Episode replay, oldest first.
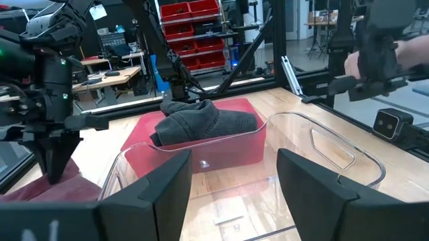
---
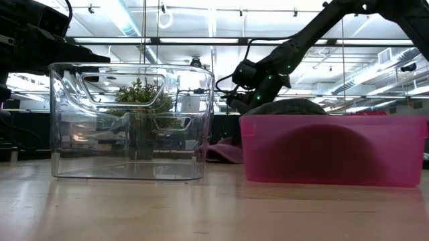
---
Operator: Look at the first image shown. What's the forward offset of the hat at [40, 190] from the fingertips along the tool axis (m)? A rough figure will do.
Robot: approximately 0.18 meters
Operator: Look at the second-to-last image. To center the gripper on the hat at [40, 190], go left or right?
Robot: left
